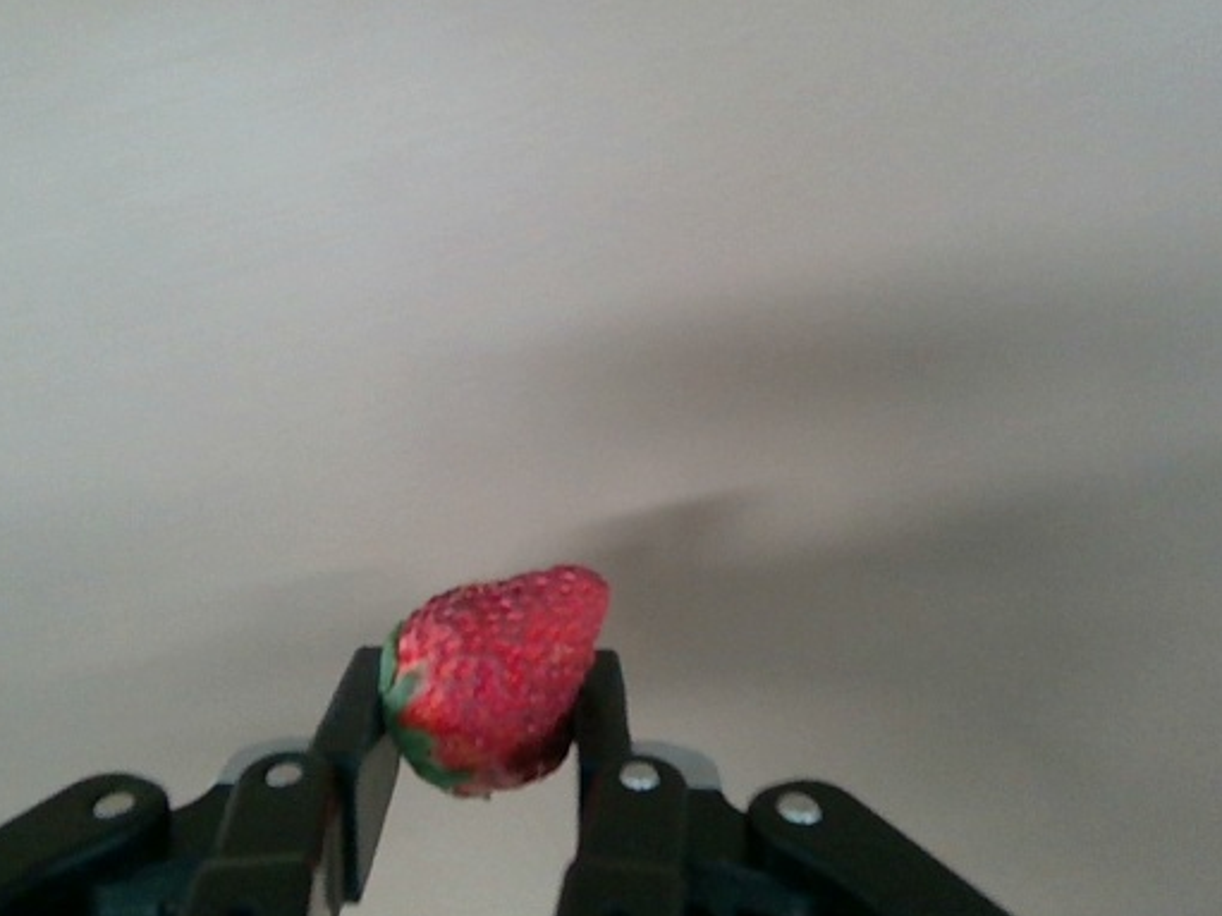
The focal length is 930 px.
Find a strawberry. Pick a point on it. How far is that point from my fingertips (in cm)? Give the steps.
Where the fingertips would meet: pixel (490, 704), depth ≈ 16.4 cm
Strawberry: pixel (484, 668), depth ≈ 13.6 cm
Ahead = object depth - fingertip depth = 13.6 - 16.4 = -2.8 cm
Right of the fingertips ≈ 0.1 cm
Down from the fingertips ≈ -1.5 cm
Total distance = √(ahead² + right² + down²) = √((-2.8)² + 0.1² + (-1.5)²) = 3.2 cm
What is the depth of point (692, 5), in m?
0.209
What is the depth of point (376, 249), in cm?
22.2
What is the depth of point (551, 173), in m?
0.216
